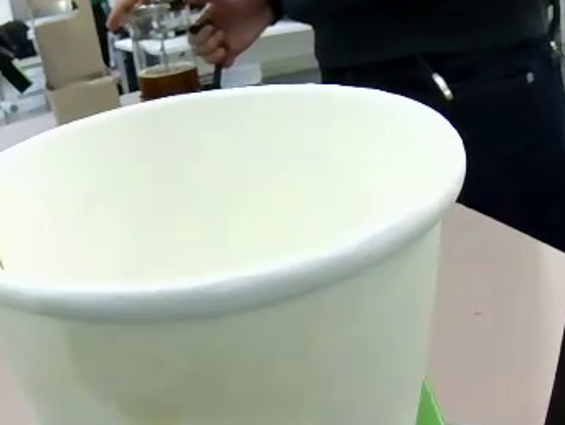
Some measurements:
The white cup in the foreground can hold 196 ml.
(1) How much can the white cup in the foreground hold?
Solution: 196 ml
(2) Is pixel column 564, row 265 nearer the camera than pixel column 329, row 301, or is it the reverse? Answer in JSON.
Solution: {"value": "pixel column 329, row 301"}
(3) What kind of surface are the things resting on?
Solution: A pale, pinkish tabletop
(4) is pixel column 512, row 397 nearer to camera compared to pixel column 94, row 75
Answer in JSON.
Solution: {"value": true}
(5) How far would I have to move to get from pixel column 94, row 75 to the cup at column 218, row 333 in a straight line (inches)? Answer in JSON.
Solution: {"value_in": 30.8}
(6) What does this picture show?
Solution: A large white cup is close to the camera on a table, while a person in dark clothes behind it holds a glass container of brown liquid.
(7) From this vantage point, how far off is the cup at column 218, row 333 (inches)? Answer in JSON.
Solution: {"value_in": 2.9}
